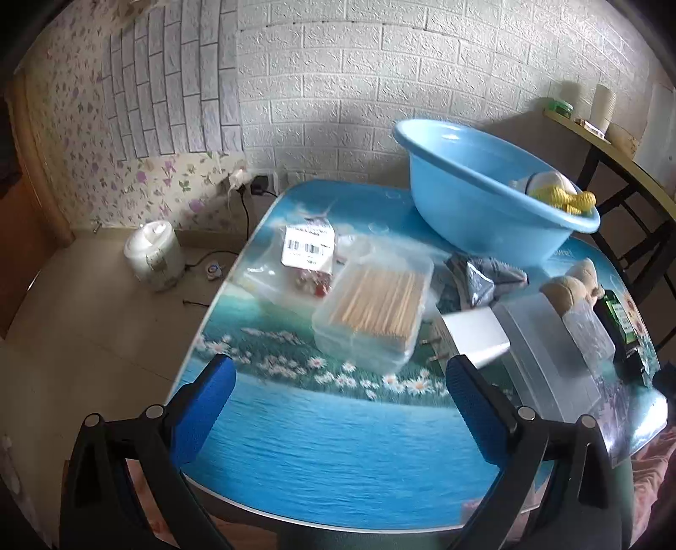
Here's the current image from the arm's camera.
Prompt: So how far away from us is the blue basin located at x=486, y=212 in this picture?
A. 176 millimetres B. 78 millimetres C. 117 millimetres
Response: A.

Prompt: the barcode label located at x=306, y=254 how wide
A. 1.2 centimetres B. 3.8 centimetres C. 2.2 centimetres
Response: B.

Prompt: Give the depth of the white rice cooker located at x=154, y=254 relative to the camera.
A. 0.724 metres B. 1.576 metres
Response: A.

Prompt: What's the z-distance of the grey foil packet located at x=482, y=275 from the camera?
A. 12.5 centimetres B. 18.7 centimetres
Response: B.

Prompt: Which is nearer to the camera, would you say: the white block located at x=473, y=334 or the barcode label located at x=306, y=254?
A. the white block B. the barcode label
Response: A.

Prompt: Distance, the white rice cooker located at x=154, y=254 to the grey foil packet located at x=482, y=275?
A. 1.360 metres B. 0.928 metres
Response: B.

